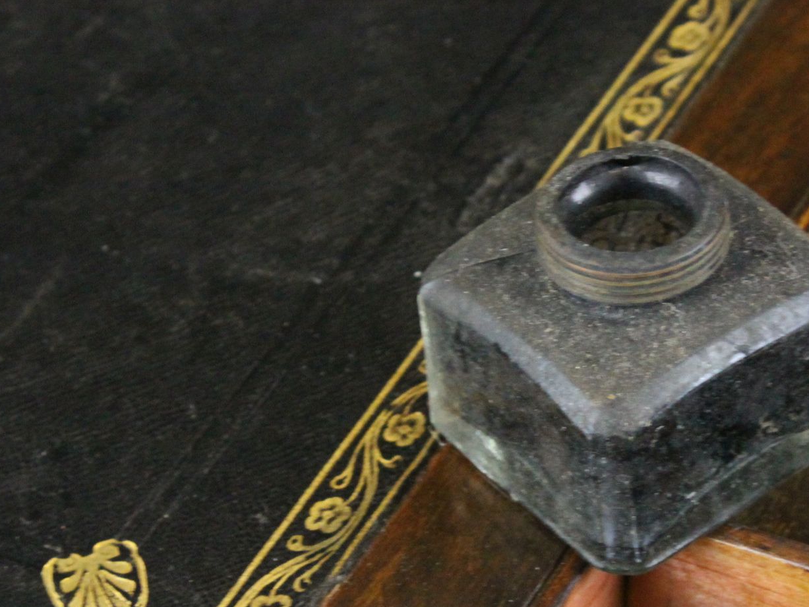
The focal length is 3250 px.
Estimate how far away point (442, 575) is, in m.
0.470
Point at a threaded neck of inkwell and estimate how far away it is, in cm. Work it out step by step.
Pixel: (631, 226)
Edges: (537, 233), (729, 216)
Size in pixels = √((729 - 537)² + (233 - 216)²) = 193 px
True size ≈ 2.7 cm
Distance = focal length × true size / size in pixels = 3250 × 2.7 / 193 = 45.5 cm
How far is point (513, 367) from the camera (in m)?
0.453
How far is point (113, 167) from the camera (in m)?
0.535
